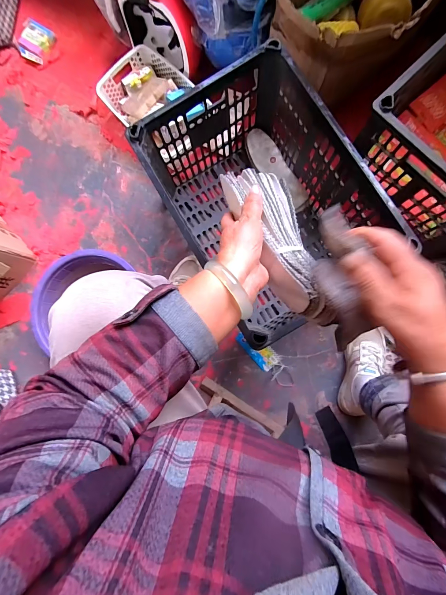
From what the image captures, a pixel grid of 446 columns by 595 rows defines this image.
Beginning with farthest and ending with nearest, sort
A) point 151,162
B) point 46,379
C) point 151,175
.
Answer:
1. point 151,162
2. point 151,175
3. point 46,379

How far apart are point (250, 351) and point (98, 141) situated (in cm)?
76.2

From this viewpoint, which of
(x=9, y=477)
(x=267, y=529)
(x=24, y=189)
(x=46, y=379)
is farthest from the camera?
(x=24, y=189)

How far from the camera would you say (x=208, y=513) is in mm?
180

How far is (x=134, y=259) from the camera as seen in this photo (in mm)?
816

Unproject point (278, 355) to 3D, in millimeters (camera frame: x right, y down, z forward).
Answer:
(148, 154, 766)

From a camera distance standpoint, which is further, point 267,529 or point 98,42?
point 98,42

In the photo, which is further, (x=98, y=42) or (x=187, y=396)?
(x=98, y=42)

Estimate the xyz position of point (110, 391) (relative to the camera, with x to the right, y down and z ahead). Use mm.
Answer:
(-99, 83, 253)

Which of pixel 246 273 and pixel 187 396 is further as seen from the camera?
pixel 187 396

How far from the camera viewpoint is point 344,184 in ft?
1.92

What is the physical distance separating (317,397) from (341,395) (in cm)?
6.0

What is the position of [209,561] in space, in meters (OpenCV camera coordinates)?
(-0.007, 0.142, 0.153)

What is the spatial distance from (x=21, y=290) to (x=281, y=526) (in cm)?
93.1

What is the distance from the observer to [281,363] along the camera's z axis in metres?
0.76

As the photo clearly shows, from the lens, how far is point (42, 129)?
0.87m

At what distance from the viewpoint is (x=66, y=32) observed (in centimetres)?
88.0

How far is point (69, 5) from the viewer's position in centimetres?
87.2

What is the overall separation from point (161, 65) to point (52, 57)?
391 mm

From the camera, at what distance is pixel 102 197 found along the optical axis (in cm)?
83.4

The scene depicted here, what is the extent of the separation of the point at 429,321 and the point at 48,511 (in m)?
0.27

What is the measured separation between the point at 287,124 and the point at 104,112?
56.0 centimetres

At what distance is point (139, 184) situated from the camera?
0.83m
